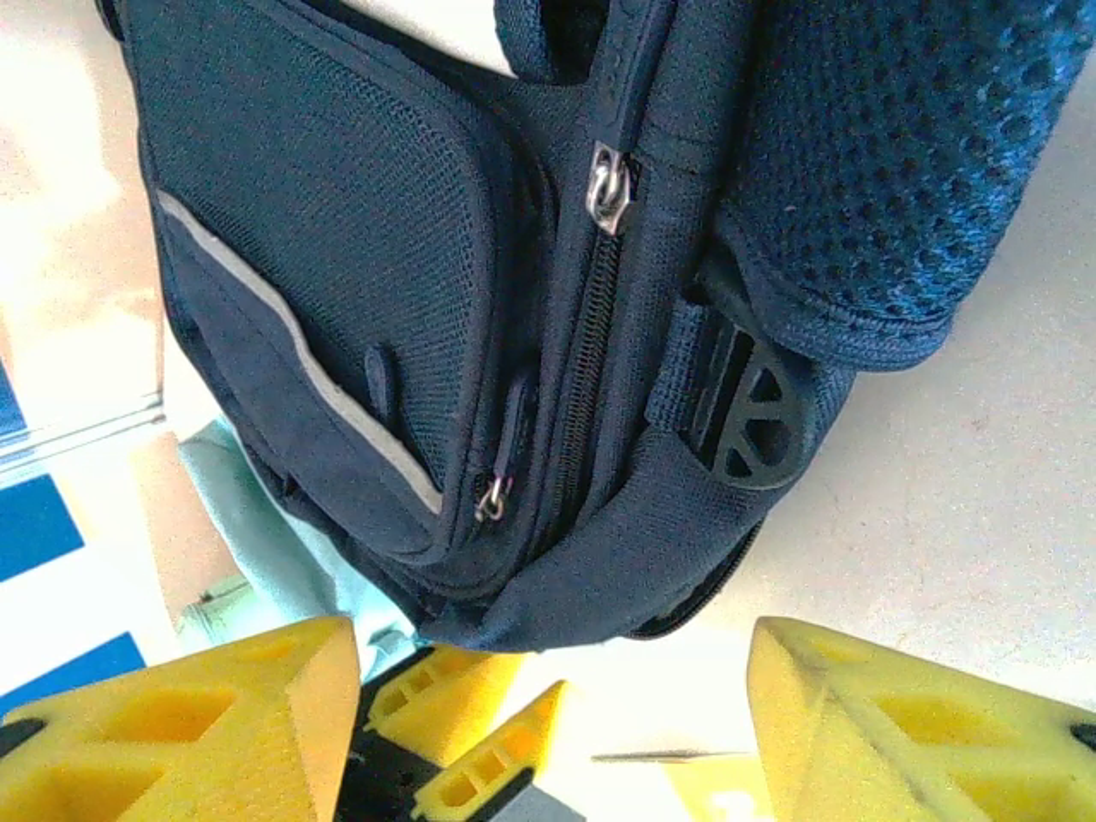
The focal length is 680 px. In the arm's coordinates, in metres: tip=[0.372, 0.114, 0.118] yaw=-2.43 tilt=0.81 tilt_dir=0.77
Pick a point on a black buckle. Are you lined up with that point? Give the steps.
Black buckle: pixel (749, 413)
Where the gripper would land if lowered straight down: (765, 490)
Gap right in the picture: about -0.003 m
Gap up in the picture: about 0.017 m
Picture right, in the arm's axes = (cos(yaw), sin(yaw)) = (cos(-2.43), sin(-2.43)) = (-0.757, -0.653)
Picture up, in the arm's axes = (-sin(yaw), cos(yaw)) = (0.653, -0.757)
Move = gap right * picture right + gap up * picture up = -0.003 * (-0.757, -0.653) + 0.017 * (0.653, -0.757) = (0.013, -0.011) m
New position = tip + move = (0.372, 0.114) + (0.013, -0.011) = (0.385, 0.103) m
Length of the move = sqrt(0.013^2 + (-0.011)^2) = 0.017 m
Lined up (within 0.02 m)? 0.017 < 0.02, so yes
